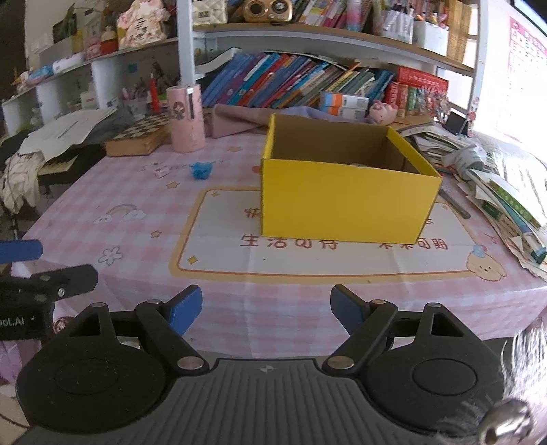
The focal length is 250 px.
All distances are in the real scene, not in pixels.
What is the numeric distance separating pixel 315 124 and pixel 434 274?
33.5cm

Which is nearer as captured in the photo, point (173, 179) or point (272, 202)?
point (272, 202)

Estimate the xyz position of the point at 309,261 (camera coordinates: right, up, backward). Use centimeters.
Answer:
(5.8, -4.3, -32.8)

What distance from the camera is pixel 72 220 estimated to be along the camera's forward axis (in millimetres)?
385

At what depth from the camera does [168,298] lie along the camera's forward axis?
0.299 m

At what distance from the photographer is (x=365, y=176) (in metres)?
0.286

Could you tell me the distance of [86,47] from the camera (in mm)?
613

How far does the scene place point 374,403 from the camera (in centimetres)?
4.2

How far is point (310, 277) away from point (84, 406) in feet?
0.954

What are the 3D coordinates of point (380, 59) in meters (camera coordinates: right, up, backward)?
(0.447, 0.652, -0.752)

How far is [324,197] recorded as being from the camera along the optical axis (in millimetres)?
311

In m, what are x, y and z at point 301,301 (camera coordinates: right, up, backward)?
(0.042, -0.083, -0.282)

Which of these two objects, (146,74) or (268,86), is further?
(146,74)

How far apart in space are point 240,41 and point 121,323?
1.037 m

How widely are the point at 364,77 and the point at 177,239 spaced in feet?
2.474

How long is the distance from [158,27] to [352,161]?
695mm

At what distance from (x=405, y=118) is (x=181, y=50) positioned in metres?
0.733

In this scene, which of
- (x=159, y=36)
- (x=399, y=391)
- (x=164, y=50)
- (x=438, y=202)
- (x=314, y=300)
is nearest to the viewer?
(x=399, y=391)

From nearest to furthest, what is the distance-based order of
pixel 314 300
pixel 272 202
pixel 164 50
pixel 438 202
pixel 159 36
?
pixel 314 300 < pixel 272 202 < pixel 438 202 < pixel 159 36 < pixel 164 50

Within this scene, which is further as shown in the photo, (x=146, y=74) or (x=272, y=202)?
(x=146, y=74)

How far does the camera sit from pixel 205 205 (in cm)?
41.8

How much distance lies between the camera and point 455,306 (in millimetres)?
271

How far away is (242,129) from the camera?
2.247 feet
